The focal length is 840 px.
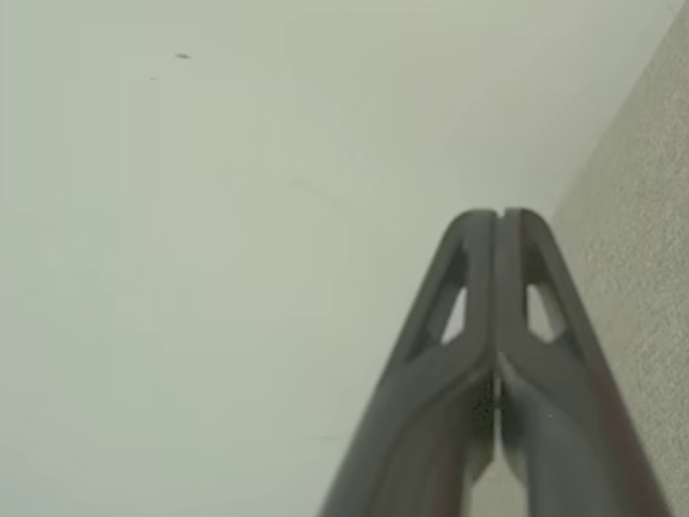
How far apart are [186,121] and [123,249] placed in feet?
0.476

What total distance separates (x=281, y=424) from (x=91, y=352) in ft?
0.604

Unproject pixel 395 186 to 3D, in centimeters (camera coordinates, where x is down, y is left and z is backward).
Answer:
(-5.5, -3.9, -64.7)

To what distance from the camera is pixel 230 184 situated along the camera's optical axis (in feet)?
2.196

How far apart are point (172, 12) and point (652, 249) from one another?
0.389 meters

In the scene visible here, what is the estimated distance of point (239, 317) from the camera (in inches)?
30.16

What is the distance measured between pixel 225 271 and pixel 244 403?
0.168 metres

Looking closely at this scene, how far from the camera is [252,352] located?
794mm

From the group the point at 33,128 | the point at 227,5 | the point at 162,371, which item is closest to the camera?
the point at 227,5

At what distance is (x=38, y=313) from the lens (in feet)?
2.603

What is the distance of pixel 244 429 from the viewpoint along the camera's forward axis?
0.868 m

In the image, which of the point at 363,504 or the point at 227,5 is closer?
the point at 363,504

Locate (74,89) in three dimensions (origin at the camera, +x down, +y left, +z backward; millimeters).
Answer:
(-122, 189, -632)

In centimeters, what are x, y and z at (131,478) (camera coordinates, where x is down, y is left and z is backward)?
(21.9, 20.7, -93.6)

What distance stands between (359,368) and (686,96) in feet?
1.638

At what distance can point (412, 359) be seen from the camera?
0.083 m

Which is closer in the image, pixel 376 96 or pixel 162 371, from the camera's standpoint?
pixel 376 96

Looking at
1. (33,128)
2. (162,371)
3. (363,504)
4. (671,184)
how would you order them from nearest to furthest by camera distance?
(363,504), (671,184), (33,128), (162,371)

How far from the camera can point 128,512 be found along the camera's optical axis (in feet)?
3.203

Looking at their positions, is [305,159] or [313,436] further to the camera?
[313,436]

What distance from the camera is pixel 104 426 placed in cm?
88.5

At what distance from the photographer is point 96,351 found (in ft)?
2.680

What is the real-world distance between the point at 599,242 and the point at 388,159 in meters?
0.277
